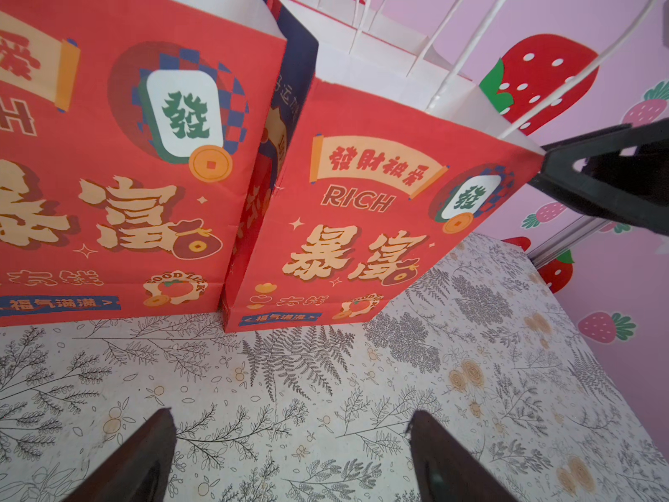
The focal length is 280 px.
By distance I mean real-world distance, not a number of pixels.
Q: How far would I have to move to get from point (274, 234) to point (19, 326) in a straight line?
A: 255 mm
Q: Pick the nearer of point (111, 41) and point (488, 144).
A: point (111, 41)
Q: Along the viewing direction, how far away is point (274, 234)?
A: 204 mm
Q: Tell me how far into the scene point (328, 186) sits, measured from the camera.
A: 185 mm
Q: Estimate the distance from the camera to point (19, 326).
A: 219 mm
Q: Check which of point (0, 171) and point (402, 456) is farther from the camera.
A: point (402, 456)
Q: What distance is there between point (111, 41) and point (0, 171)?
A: 94 mm
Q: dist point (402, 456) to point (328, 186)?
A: 293 mm
